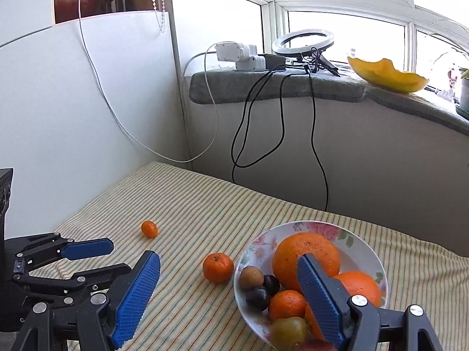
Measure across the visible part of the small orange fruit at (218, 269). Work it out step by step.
Actual size ≈ 3.7 cm
Endpoints: (218, 252), (218, 283)
Size in pixels = 283 - 252 = 31 px
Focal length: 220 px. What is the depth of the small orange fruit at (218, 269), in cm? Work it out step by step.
Distance = focal length * actual size / size in pixels = 220 * 3.7 / 31 = 26.3 cm
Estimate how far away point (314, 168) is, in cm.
45.9
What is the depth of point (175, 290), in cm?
25.3
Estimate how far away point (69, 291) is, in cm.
12.3
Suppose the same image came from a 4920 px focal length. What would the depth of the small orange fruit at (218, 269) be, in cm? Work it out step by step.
Distance = focal length * actual size / size in pixels = 4920 * 3.7 / 31 = 587.2 cm
